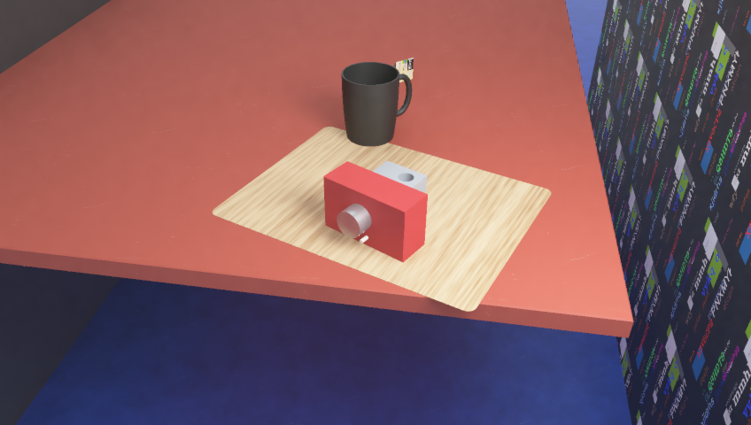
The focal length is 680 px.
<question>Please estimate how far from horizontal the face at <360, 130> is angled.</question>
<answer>84 deg</answer>
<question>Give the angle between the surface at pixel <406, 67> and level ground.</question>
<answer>90 deg</answer>
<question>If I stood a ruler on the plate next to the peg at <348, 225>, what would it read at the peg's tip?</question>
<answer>23 millimetres</answer>
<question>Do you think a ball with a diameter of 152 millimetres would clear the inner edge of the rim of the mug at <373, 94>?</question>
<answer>no</answer>
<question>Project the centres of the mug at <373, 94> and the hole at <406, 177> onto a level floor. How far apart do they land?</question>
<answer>181 millimetres</answer>
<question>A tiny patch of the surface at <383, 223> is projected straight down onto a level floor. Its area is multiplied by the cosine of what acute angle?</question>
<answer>90 deg</answer>
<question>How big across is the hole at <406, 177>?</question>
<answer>23 millimetres</answer>
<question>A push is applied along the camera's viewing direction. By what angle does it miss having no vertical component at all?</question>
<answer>35 deg</answer>
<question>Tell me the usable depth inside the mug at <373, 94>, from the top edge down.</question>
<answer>105 millimetres</answer>
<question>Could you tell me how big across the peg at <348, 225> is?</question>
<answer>38 millimetres</answer>
